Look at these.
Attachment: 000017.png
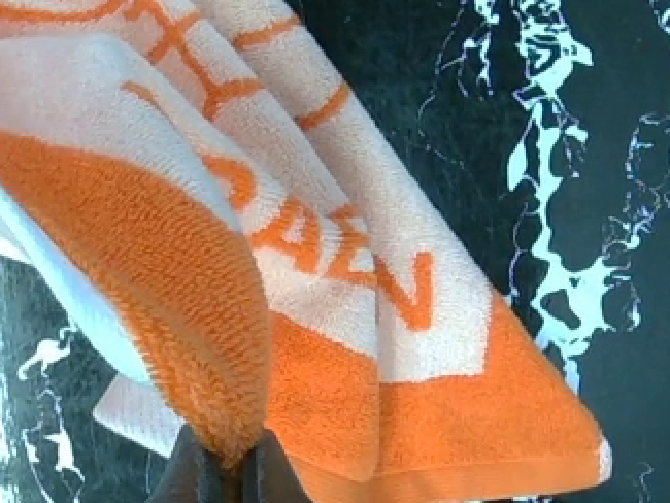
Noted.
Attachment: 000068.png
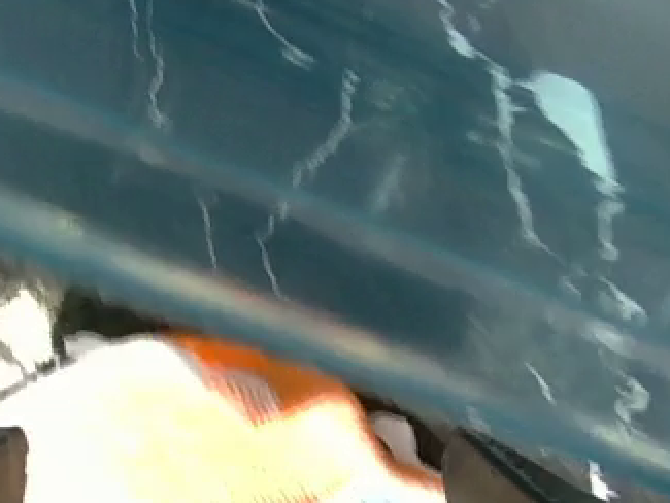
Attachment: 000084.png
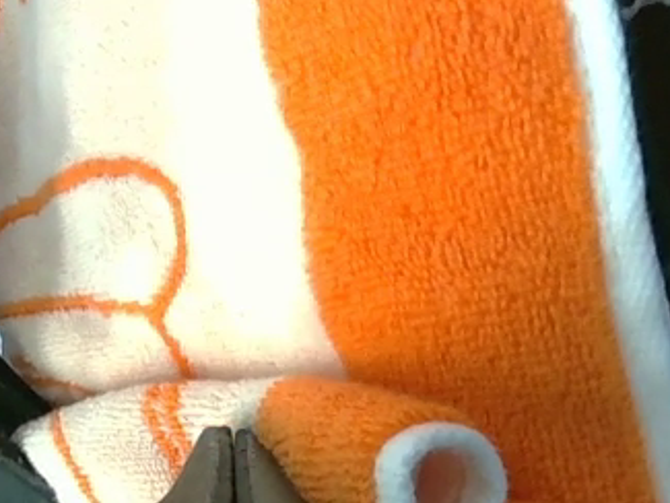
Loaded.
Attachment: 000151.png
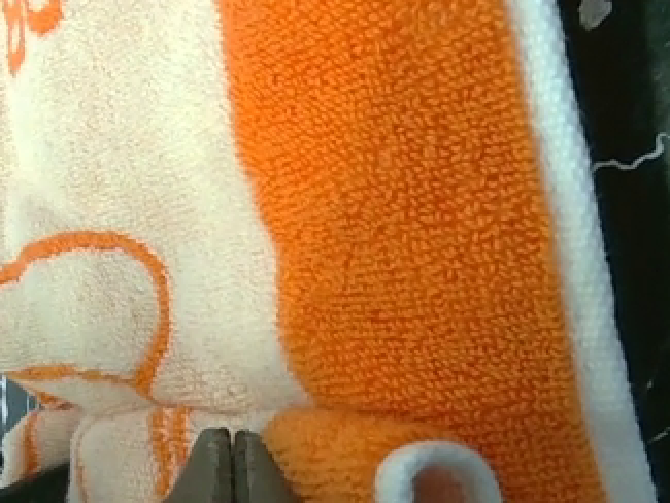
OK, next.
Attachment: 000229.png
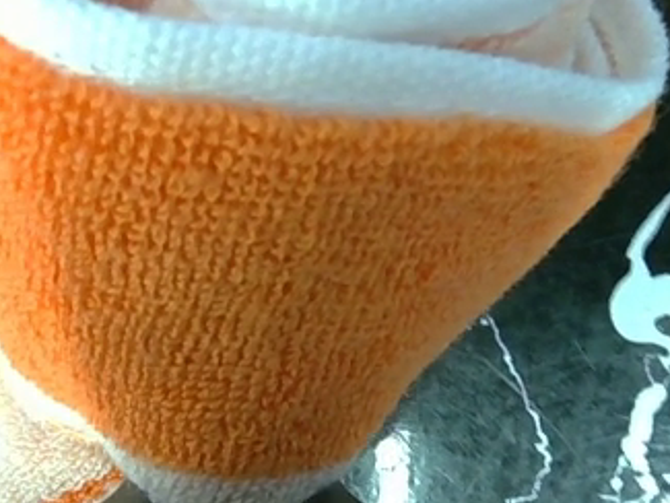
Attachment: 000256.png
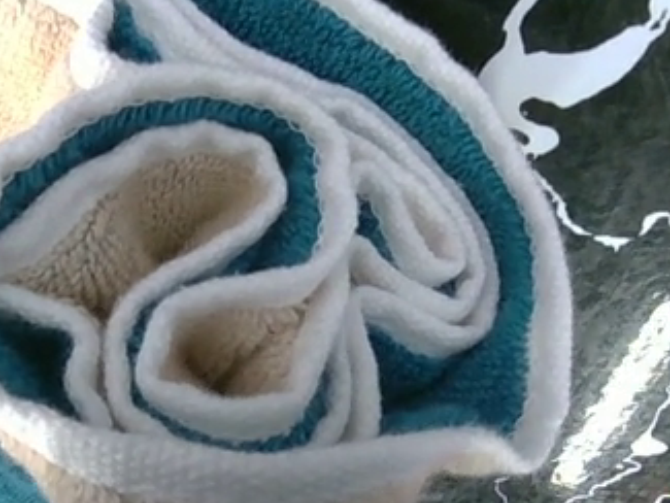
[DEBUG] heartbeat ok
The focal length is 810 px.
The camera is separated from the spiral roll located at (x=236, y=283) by 88mm.
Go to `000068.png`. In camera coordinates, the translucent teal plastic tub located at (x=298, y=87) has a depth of 148mm.
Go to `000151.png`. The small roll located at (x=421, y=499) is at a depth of 112mm.
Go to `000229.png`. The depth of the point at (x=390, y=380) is 97mm.
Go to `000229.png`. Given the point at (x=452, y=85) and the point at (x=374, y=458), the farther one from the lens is the point at (x=374, y=458).
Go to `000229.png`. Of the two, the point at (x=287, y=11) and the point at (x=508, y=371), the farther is the point at (x=508, y=371).
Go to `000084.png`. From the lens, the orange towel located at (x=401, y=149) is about 124mm away.
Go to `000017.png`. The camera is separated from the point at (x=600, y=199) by 302mm.
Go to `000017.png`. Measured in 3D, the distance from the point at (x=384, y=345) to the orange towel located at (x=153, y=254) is 148mm.
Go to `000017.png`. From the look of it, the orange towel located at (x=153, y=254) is 152mm from the camera.
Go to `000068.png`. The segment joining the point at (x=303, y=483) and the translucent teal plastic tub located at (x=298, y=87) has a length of 82mm.
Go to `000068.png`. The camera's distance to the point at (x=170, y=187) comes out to 151mm.
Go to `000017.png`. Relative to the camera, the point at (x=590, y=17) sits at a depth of 293mm.
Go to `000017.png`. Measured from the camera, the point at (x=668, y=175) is 303mm away.
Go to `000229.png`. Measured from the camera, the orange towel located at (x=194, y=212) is 75mm away.
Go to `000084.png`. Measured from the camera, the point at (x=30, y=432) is 197mm away.
